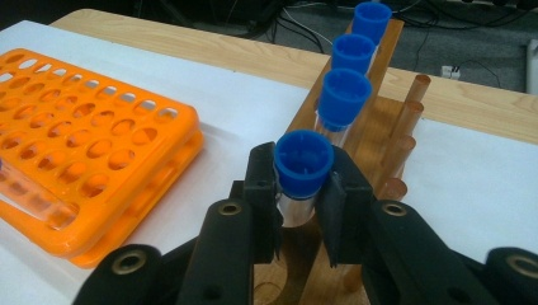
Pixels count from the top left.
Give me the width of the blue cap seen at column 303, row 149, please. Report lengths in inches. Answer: 0.7 in
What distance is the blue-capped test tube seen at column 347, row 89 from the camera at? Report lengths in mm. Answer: 96 mm
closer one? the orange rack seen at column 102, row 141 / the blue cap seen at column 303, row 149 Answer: the blue cap
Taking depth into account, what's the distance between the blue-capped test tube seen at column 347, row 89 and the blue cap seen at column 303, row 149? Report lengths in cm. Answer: 2.8 cm
